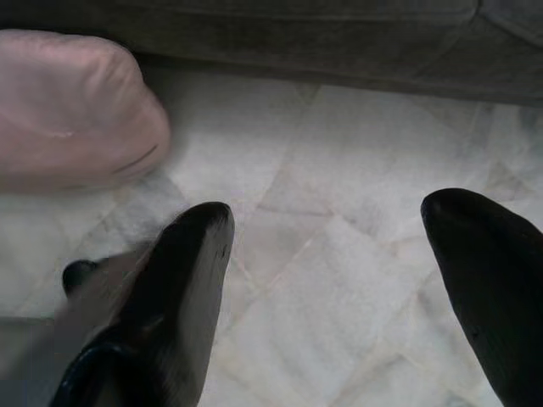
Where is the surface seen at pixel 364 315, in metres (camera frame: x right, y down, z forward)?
(0.200, 0.249, 0.727)

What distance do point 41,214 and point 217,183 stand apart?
1.000 ft

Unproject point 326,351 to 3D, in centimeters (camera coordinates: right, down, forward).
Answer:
(11.6, 32.0, 71.2)

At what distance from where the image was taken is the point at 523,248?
0.066 meters

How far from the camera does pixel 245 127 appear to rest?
64.1cm

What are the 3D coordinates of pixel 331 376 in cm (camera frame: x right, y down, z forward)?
(12.8, 37.6, 71.9)

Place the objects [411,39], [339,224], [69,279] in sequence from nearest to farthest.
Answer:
[411,39] < [69,279] < [339,224]

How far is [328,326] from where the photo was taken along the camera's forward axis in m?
0.710

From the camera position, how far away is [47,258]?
1.946 feet

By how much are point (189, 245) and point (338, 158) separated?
0.644 m

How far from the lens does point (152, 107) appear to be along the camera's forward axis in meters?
0.452

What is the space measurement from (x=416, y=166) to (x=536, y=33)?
1.252 ft

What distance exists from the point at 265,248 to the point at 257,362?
233 millimetres

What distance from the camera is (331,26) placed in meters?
0.372

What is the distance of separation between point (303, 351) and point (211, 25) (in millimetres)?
617

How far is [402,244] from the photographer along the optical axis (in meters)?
0.736

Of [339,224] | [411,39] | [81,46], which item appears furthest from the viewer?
[339,224]

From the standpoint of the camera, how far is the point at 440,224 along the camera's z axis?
91 mm

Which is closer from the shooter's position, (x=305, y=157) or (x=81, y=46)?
(x=81, y=46)

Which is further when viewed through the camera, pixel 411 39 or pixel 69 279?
pixel 69 279

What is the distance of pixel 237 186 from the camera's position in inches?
25.56

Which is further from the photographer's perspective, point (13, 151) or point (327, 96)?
point (327, 96)

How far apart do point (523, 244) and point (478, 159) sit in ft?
2.700
